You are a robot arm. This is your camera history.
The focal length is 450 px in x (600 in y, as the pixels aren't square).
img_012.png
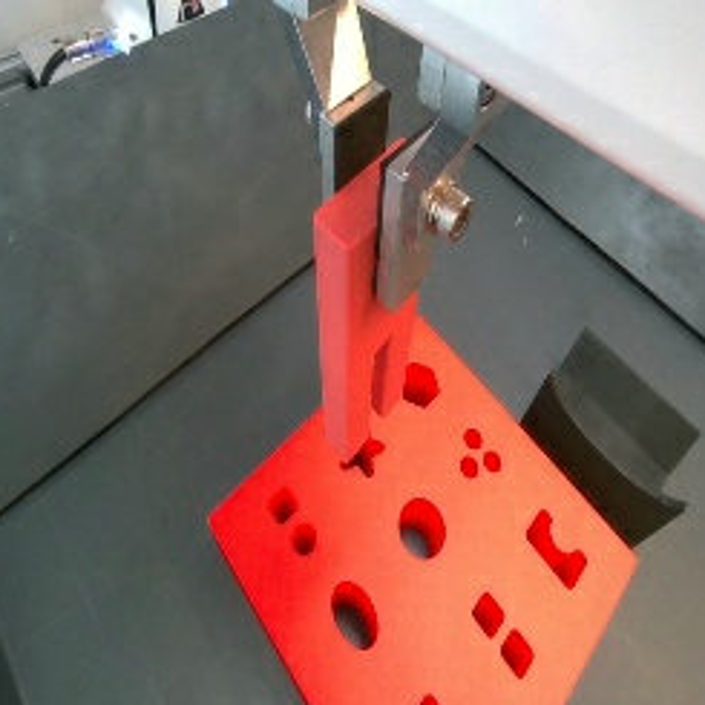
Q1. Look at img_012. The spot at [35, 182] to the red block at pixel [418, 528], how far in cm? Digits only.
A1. 43.8

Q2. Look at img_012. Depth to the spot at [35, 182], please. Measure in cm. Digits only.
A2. 43.3

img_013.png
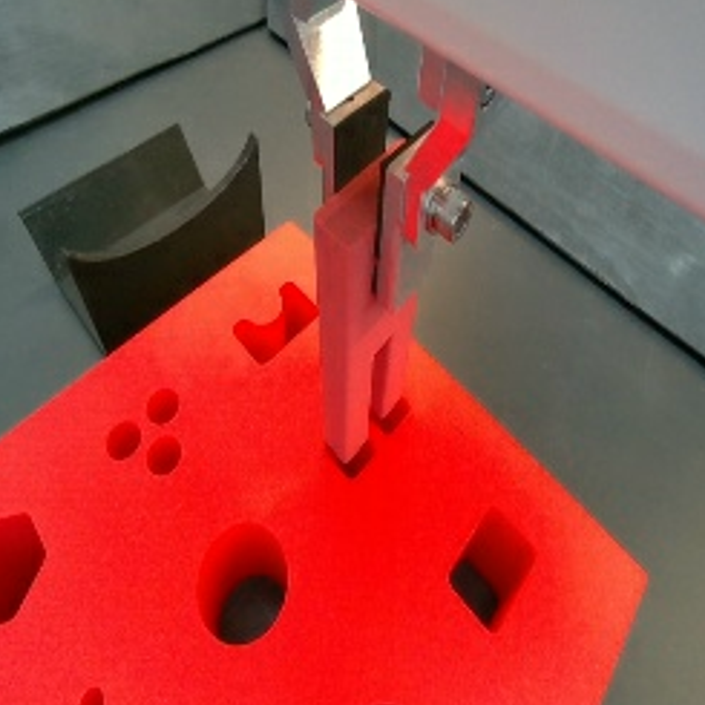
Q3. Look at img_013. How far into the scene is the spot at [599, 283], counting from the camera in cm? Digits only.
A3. 33.8

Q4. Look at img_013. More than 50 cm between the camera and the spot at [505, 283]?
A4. No

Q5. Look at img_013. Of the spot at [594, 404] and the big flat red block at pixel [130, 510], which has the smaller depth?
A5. big flat red block at pixel [130, 510]

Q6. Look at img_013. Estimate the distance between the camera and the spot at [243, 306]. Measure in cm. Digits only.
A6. 24.1

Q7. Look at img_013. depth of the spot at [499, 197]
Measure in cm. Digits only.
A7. 37.1

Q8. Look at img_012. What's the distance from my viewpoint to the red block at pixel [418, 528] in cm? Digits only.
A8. 37.0

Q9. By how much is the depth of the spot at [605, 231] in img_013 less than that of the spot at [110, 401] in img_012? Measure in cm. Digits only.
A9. 7.2

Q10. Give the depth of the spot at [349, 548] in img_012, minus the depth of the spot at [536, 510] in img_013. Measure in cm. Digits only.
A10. 12.8

